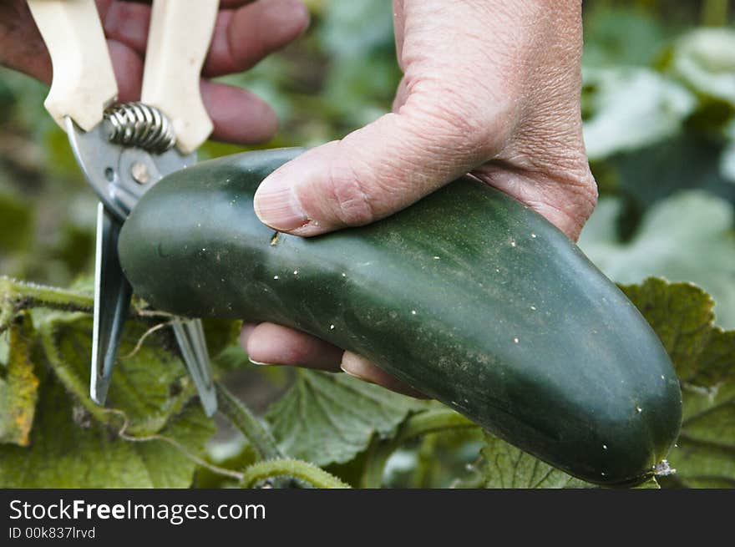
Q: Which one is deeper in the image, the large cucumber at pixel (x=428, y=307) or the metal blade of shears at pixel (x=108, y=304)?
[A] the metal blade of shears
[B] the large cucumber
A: A
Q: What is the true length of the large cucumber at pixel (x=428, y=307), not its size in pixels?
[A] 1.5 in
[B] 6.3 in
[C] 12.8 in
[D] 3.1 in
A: B
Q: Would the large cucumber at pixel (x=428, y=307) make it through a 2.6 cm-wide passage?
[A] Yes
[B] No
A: B
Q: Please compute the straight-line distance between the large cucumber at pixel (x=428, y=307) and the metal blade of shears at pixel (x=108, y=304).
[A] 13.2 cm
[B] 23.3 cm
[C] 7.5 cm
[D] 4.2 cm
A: A
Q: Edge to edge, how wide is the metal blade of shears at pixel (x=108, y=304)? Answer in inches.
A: 0.5 in.
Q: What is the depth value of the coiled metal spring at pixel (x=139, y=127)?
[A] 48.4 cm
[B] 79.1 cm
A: A
